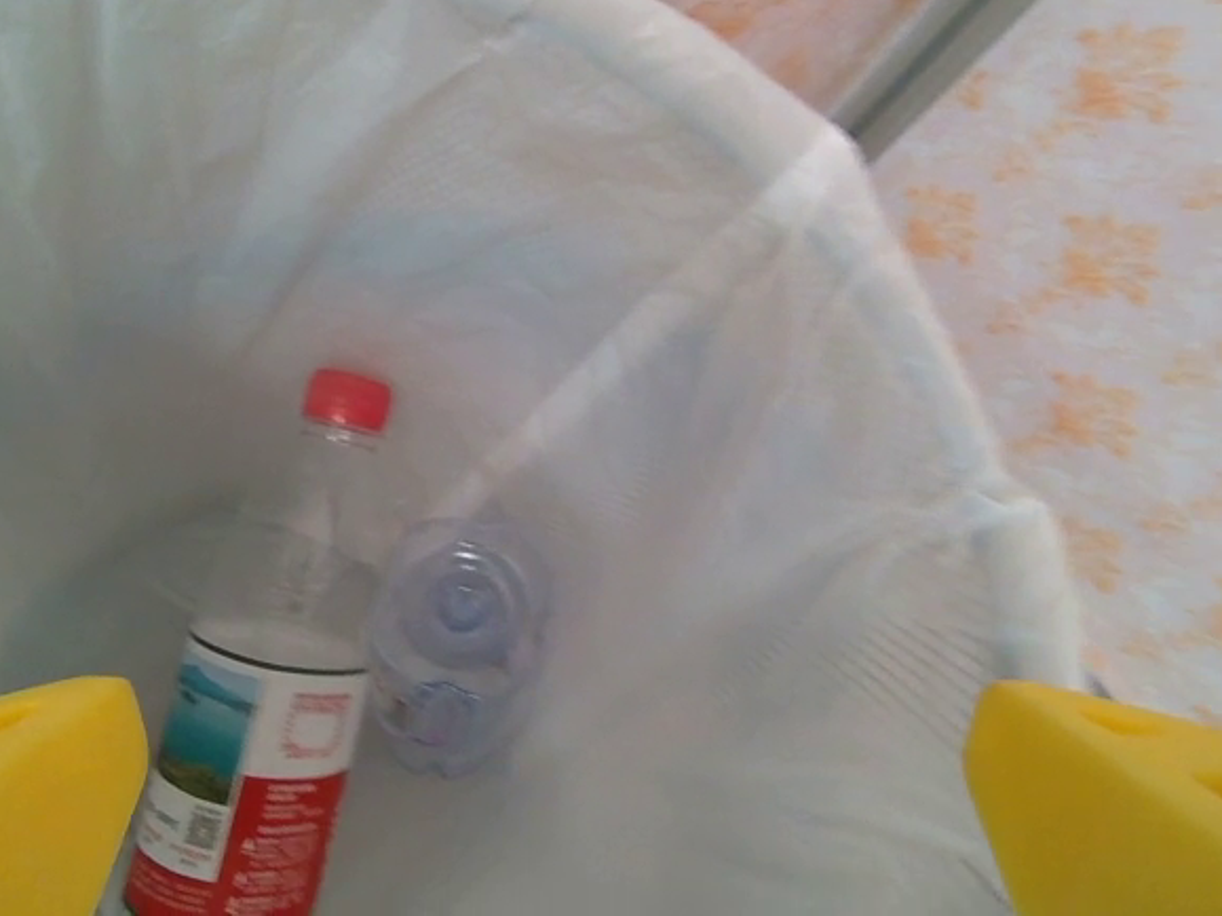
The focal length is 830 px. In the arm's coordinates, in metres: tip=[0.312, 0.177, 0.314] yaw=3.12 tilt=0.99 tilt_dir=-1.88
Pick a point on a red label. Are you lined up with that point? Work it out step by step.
Red label: pixel (269, 714)
Spot straight below the gripper: (304, 798)
Gap right in the picture ≈ -0.016 m
Gap up in the picture ≈ 0.025 m
Picture right, in the arm's axes = (cos(yaw), sin(yaw)) = (cos(3.12), sin(3.12)) = (-1.000, 0.022)
Picture up, in the arm's axes = (-sin(yaw), cos(yaw)) = (-0.022, -1.000)
Move = gap right × picture right + gap up × picture up = -0.016 × (-1.000, 0.022) + 0.025 × (-0.022, -1.000) = (0.015, -0.025) m
New position = tip + move = (0.312, 0.177) + (0.015, -0.025) = (0.327, 0.152) m
Length of the move = √(0.015² + (-0.025)²) = 0.029 m
Lined up (within 0.02 m)? 0.029 ≥ 0.02, so no
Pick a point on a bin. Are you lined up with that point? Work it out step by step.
Bin: pixel (722, 326)
Spot straight below the gripper: (304, 798)
Gap right in the picture ≈ 0.071 m
Gap up in the picture ≈ 0.104 m
Picture right, in the arm's axes = (cos(yaw), sin(yaw)) = (cos(3.12), sin(3.12)) = (-1.000, 0.022)
Picture up, in the arm's axes = (-sin(yaw), cos(yaw)) = (-0.022, -1.000)
Move = gap right × picture right + gap up × picture up = 0.071 × (-1.000, 0.022) + 0.104 × (-0.022, -1.000) = (-0.073, -0.102) m
New position = tip + move = (0.312, 0.177) + (-0.073, -0.102) = (0.239, 0.075) m
Length of the move = √((-0.073)² + (-0.102)²) = 0.125 m
Lined up (within 0.02 m)? 0.125 ≥ 0.02, so no
